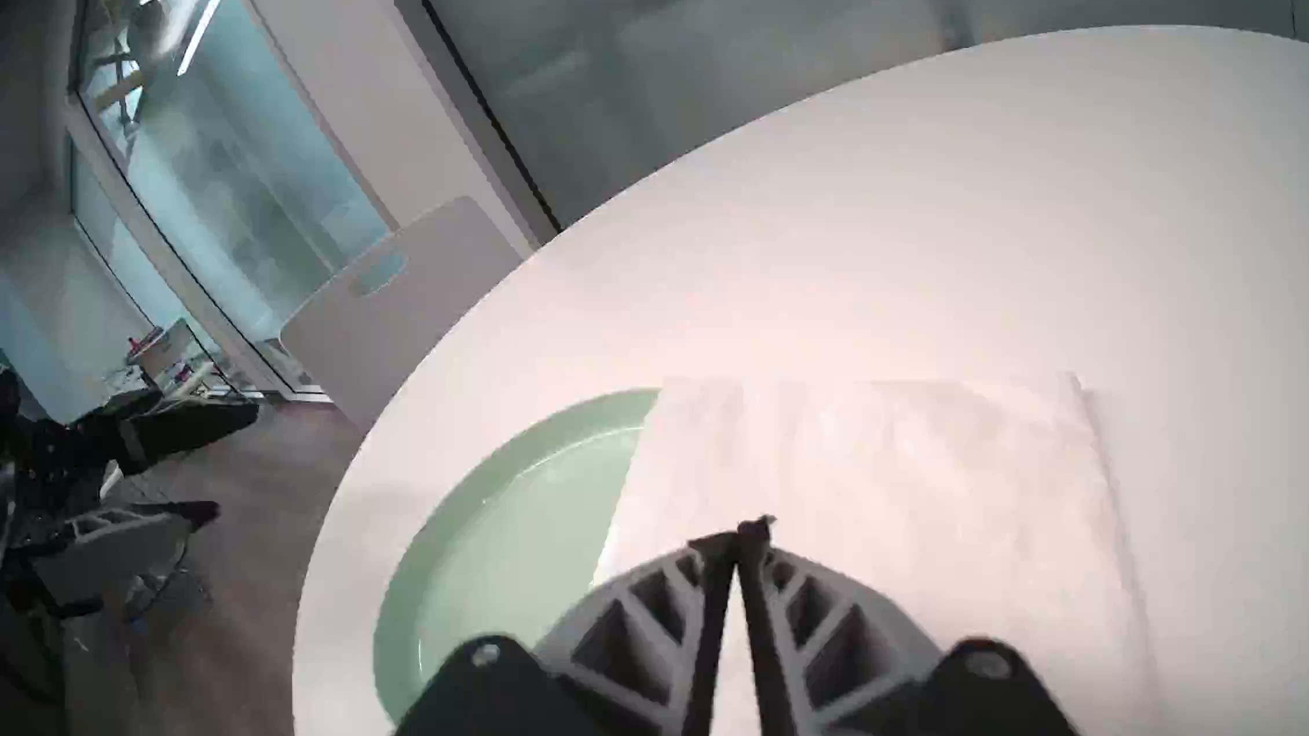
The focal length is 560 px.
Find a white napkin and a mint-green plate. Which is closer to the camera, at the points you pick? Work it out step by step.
White napkin: pixel (954, 497), depth ≈ 20.8 cm
Mint-green plate: pixel (501, 561), depth ≈ 27.4 cm
Depths: 20.8 < 27.4
Closer to the camera: white napkin
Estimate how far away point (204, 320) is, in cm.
328.6
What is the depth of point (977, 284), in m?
0.304
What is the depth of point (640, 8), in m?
0.907
